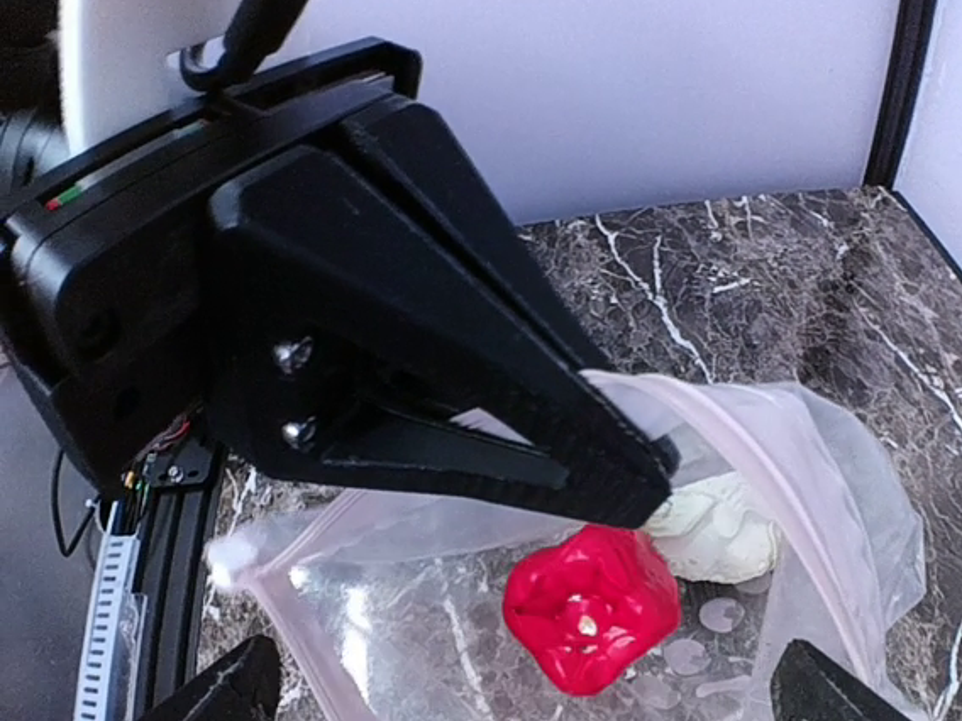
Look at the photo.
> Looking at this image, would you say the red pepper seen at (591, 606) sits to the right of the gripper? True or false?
true
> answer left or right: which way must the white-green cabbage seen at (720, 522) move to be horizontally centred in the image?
left
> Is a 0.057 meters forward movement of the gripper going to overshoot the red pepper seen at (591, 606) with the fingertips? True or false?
false
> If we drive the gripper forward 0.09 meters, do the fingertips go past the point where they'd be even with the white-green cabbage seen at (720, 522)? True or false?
false
